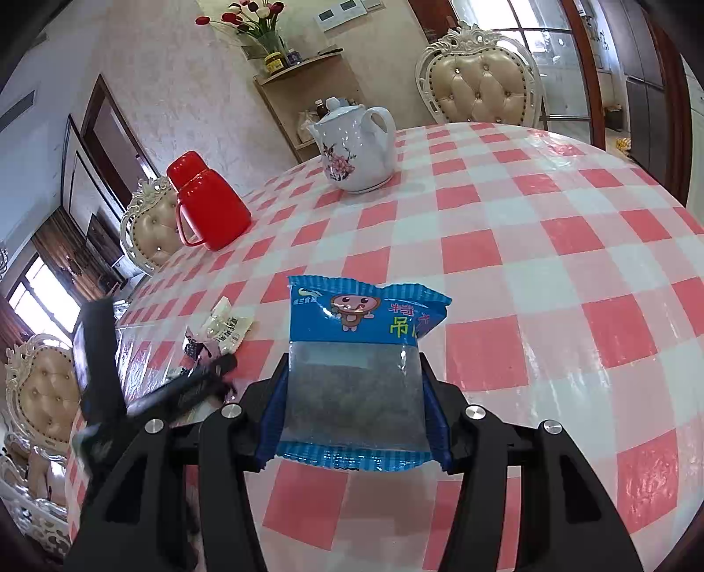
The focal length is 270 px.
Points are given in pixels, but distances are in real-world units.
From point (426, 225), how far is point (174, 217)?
1282 millimetres

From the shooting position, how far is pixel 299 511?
133mm

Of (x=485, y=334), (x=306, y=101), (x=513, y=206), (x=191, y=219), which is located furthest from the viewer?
(x=306, y=101)

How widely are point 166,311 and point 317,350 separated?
0.525 meters

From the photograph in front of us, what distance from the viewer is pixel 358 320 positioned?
11.0 cm

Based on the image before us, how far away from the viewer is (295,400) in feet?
0.321

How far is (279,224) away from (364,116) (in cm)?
25.7

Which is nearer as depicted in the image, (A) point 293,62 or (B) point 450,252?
(B) point 450,252

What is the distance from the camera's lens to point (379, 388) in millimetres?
97

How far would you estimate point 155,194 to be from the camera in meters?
1.038

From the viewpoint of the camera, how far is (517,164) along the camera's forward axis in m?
0.320

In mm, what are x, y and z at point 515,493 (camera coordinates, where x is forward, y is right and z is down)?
(95, 87, 108)

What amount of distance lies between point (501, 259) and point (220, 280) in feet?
1.406

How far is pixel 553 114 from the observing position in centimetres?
83.7

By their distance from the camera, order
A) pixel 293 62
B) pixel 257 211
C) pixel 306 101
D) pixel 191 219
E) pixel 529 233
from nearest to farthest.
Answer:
pixel 529 233 < pixel 191 219 < pixel 257 211 < pixel 293 62 < pixel 306 101

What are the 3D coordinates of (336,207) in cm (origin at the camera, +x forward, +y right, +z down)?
(44.0, -2.8, -14.3)

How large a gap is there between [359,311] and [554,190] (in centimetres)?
31.0

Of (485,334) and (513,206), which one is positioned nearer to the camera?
(485,334)

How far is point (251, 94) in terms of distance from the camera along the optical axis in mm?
874

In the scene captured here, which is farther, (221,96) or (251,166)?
(251,166)

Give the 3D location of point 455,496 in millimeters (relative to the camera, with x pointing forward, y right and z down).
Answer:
(110, 56, 112)

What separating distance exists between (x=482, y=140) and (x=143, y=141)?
6.264ft

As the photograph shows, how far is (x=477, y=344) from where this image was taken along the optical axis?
0.174 meters
